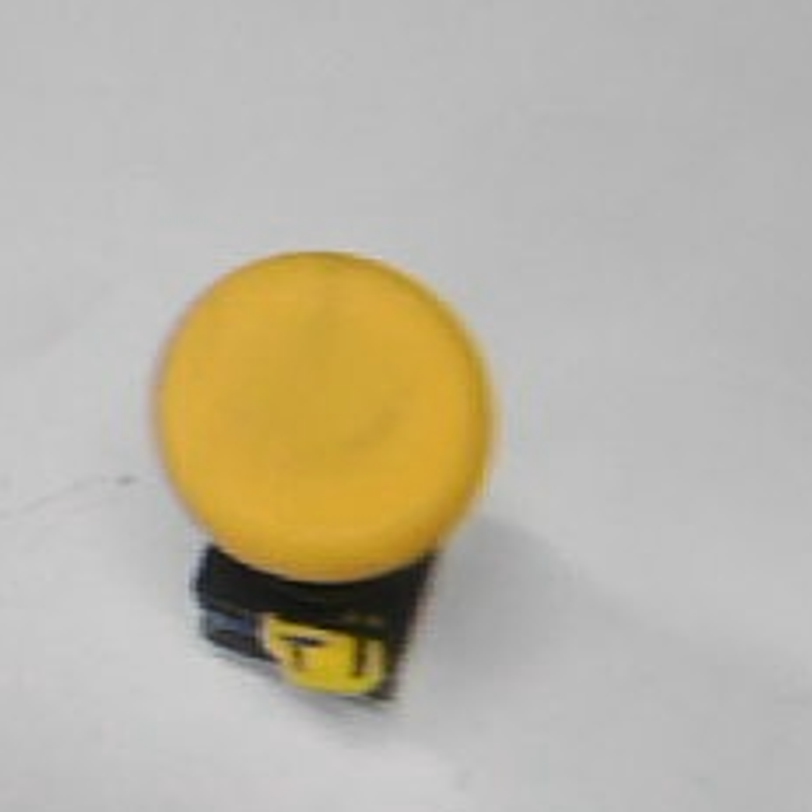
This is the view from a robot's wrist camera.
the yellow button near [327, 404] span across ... 37mm
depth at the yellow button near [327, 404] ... 189mm
